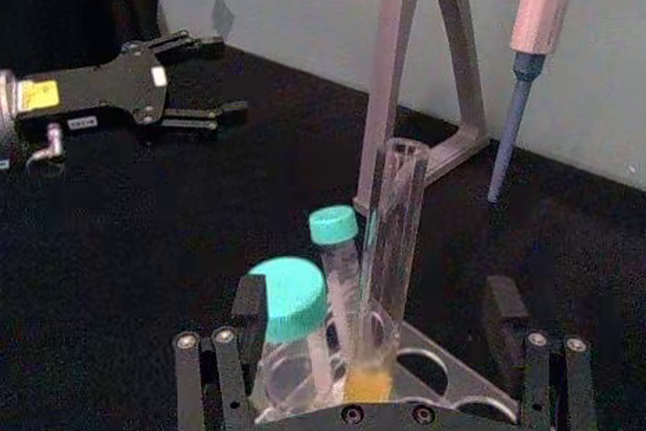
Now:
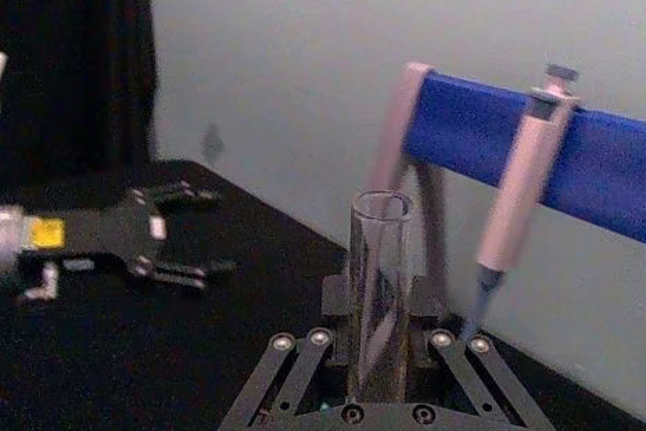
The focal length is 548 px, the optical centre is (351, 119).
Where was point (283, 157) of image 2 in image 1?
[294, 13]
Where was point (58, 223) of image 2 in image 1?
[51, 83]
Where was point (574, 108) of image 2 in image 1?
out of view
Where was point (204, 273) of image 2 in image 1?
[216, 115]
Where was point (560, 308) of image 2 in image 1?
[608, 111]
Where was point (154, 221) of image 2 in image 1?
[156, 71]
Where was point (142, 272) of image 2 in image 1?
[149, 121]
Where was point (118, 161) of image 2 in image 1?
hidden
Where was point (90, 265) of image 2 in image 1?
[94, 121]
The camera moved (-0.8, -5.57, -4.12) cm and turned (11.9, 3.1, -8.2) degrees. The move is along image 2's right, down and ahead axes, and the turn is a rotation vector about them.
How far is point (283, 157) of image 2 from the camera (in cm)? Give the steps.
In image 1: (294, 13)
Lens distortion: small
Without the rotation = (294, 13) rotated by (-11.9, -3.1, 8.2) degrees = (273, 118)
Parallax in y = 118 − 157 = -39 px
Pixels from centre = 118 − 119 = -1 px
Depth = (focal length × move down − pixels from centre × move ahead) ÷ parallax = (548 × (-5.57) − (-1) × (-4.12)) ÷ (-39) = (-3052.36 − 4.12) ÷ (-39) = -3056.48 ÷ (-39) = 78.4 cm
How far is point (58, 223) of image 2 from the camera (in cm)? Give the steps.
In image 1: (51, 83)
Lens distortion: small
Without the rotation = (51, 83) rotated by (-11.9, -3.1, 8.2) degrees = (12, 151)
Parallax in y = 151 − 223 = -72 px
Pixels from centre = 151 − 119 = 32 px
Depth = (focal length × move down − pixels from centre × move ahead) ÷ parallax = (548 × (-5.57) − 32 × (-4.12)) ÷ (-72) = (-3052.36 − (-131.84)) ÷ (-72) = -2920.52 ÷ (-72) = 40.6 cm
